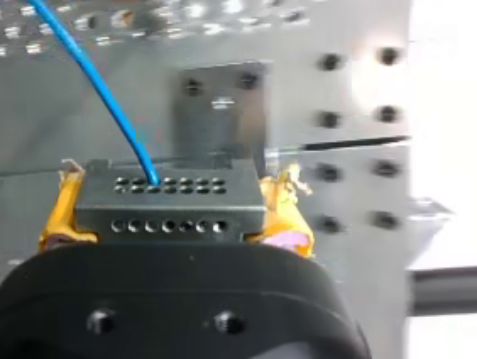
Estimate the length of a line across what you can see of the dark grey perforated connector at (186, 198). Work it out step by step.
True size ≈ 4.2 cm
Opposite edges: (78, 198), (261, 198)
Size in the image = 261 - 78 = 183 px
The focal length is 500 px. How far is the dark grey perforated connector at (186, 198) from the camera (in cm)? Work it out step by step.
Distance from the camera = focal length · true size / size in the image = 500 · 4.2 / 183 = 11.5 cm
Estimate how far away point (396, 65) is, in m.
0.270
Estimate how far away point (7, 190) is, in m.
0.305
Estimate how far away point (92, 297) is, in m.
0.076
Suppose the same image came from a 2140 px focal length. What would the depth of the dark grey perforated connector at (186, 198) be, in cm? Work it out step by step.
Distance from the camera = focal length · true size / size in the image = 2140 · 4.2 / 183 = 49.1 cm
